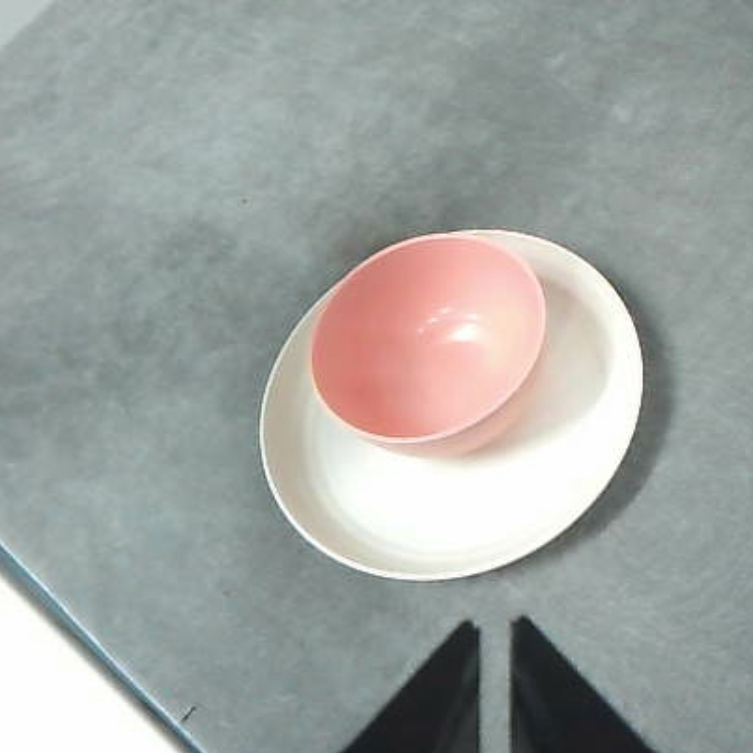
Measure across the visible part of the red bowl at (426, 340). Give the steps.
Physical span ≈ 11.6 cm
Edge pixels: (345, 420), (511, 254)
Span in the image = √((511 - 345)² + (420 - 254)²) = 235 px
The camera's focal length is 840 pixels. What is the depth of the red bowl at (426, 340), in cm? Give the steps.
Depth = focal length · physical span / span in the image = 840 · 11.6 / 235 = 41.5 cm
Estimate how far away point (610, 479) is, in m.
0.402
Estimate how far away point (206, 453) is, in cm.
47.8
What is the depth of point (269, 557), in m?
0.439
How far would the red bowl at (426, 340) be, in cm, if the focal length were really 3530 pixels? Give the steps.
Depth = focal length · physical span / span in the image = 3530 · 11.6 / 235 = 174.2 cm
